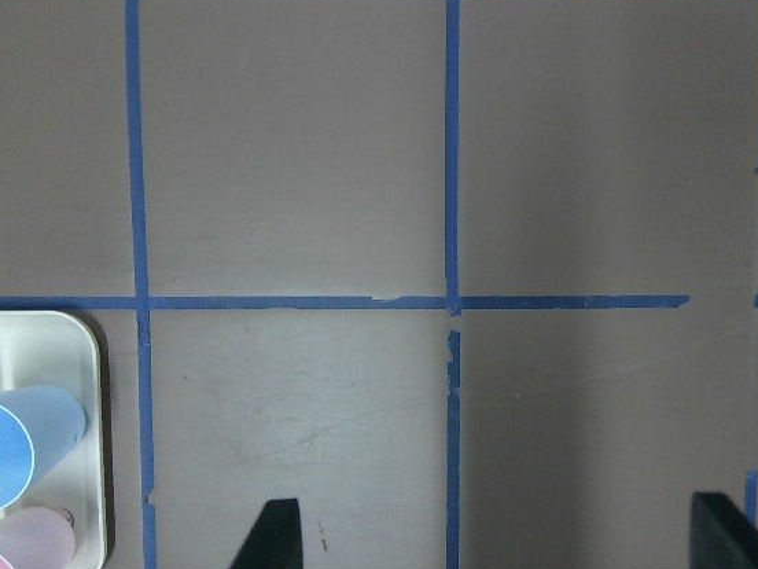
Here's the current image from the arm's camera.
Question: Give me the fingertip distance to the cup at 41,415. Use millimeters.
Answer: About 405 millimeters

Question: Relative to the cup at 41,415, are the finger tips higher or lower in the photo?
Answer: Lower

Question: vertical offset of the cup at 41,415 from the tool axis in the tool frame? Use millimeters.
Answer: 68 millimeters down

